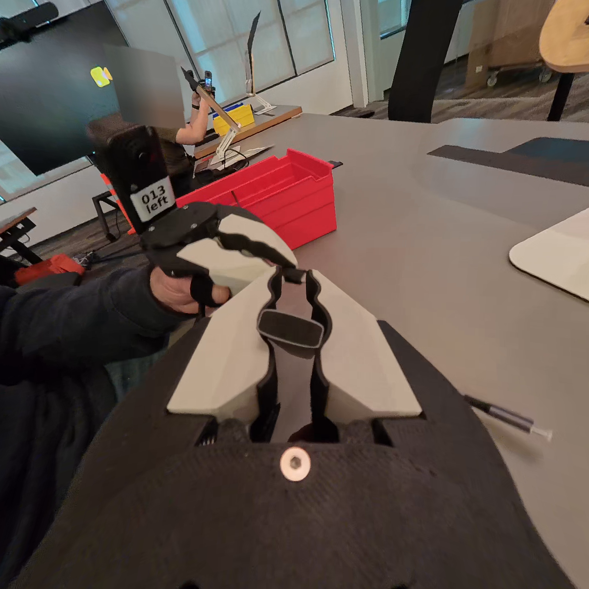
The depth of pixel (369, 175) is 0.5 m.
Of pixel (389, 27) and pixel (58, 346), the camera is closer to pixel (58, 346).
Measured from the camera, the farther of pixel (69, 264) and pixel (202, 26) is pixel (202, 26).
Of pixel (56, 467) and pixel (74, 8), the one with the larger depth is pixel (74, 8).
